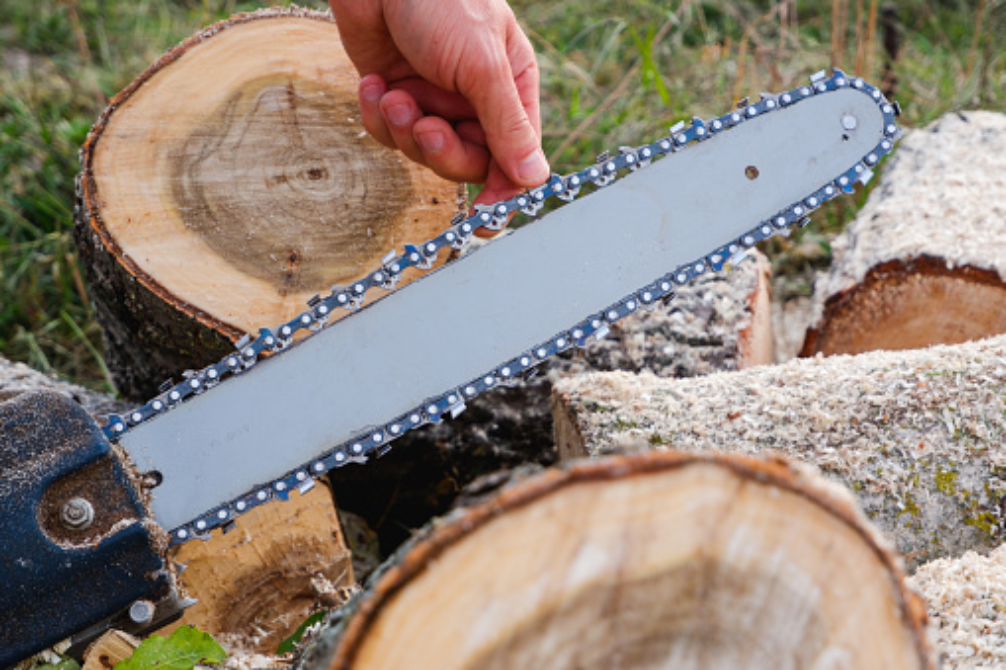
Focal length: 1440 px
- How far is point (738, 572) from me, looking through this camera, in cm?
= 49.6
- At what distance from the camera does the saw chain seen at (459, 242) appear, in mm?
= 704
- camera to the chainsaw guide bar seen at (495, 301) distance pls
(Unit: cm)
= 68.7
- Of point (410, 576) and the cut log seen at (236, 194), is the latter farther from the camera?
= Yes
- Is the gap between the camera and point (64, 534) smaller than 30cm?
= No
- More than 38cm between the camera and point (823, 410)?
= Yes
